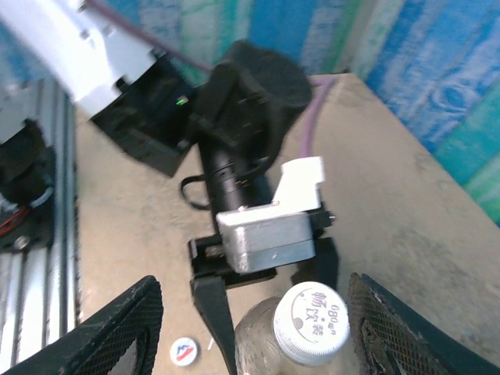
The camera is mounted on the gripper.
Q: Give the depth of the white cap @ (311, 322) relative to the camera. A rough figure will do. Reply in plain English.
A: Close to 12 cm.
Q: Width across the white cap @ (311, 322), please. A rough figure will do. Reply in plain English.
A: I'd say 3 cm.
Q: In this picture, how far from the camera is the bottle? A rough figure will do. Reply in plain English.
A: Roughly 12 cm.
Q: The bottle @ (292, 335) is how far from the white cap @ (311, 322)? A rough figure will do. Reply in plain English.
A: About 1 cm apart.
